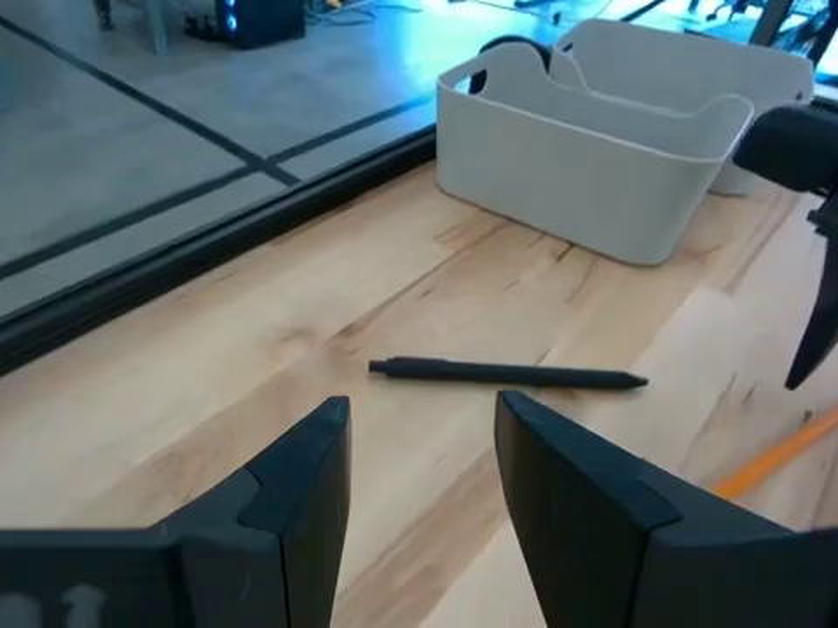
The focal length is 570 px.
Is the black pen at (507, 370) within a 50 centimetres straight-line reach from the fingertips of the gripper?
yes
Would the orange pencil at (783, 449) have to move left to line up with the gripper?
yes
Based on this camera view, which vertical direction (down or up) increases the gripper's clearance from the orange pencil at (783, 449)?
up
After a forward step of 32 centimetres, would the gripper's fingertips sit short of the orange pencil at (783, 449)?
no
